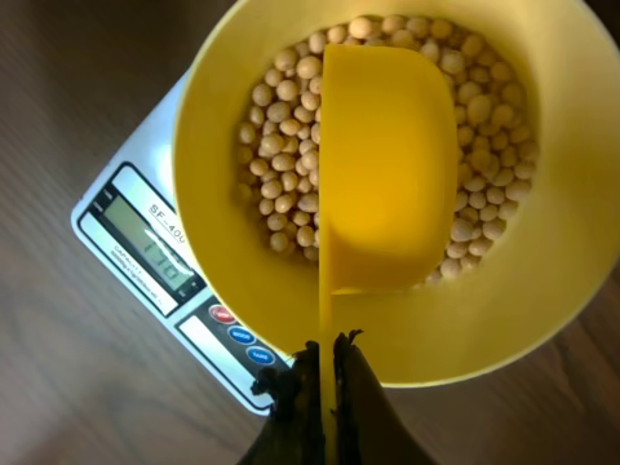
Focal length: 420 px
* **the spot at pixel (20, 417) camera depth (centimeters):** 29.9
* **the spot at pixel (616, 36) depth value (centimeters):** 15.5
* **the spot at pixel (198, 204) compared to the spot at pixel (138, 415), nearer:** spot at pixel (198, 204)
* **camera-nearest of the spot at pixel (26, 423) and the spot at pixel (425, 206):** spot at pixel (425, 206)
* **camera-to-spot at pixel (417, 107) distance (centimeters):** 9.4
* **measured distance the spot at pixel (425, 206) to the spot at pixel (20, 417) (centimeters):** 33.9
